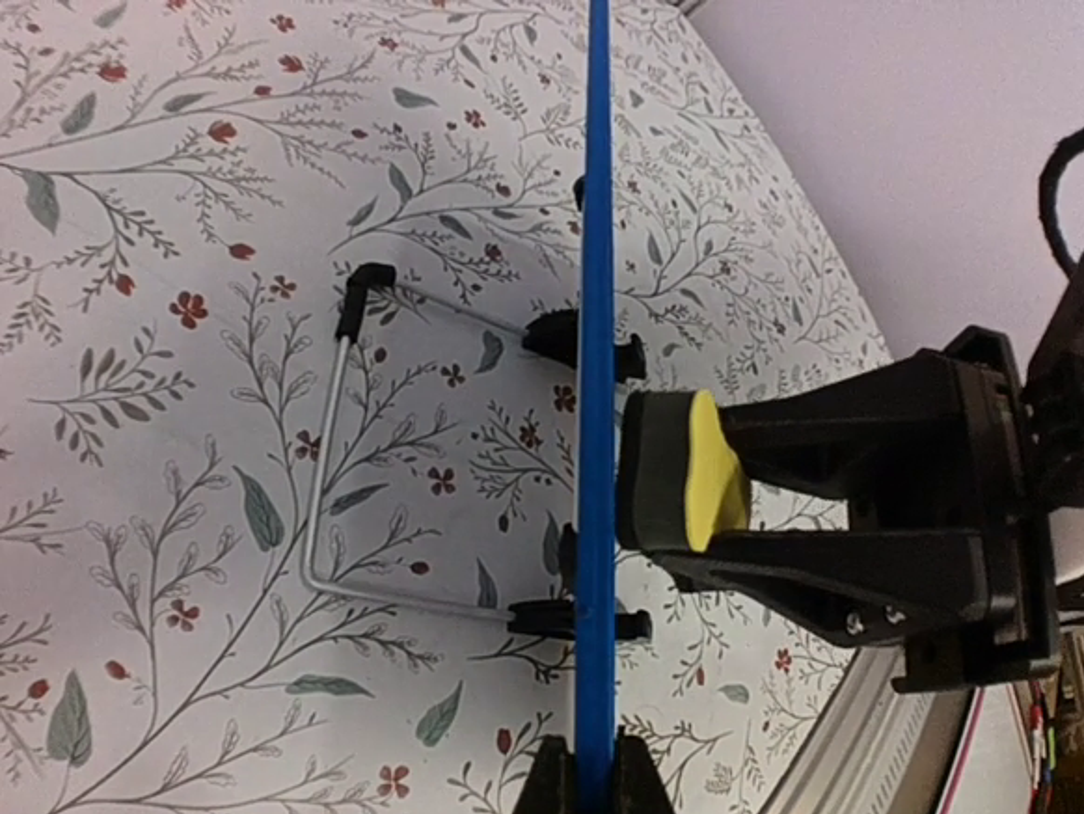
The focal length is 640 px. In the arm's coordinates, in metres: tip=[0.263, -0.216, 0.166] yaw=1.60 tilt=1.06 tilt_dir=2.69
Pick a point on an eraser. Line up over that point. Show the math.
Eraser: pixel (704, 474)
Spot straight below the gripper: (316, 719)
Offset right in the picture ~ 0.037 m
Offset up in the picture ~ 0.061 m
Picture right, in the arm's axes = (cos(yaw), sin(yaw)) = (cos(1.60), sin(1.60)) = (-0.029, 1.000)
Picture up, in the arm's axes = (-sin(yaw), cos(yaw)) = (-1.000, -0.029)
Move = offset right * picture right + offset up * picture up = 0.037 * (-0.029, 1.000) + 0.061 * (-1.000, -0.029) = (-0.062, 0.035) m
Target = tip + move = (0.263, -0.216) + (-0.062, 0.035) = (0.201, -0.181) m
Length of the move = sqrt((-0.062)**2 + 0.035**2) = 0.071 m
Lined up before the move (within 0.02 m)? 0.071 >= 0.02, so no
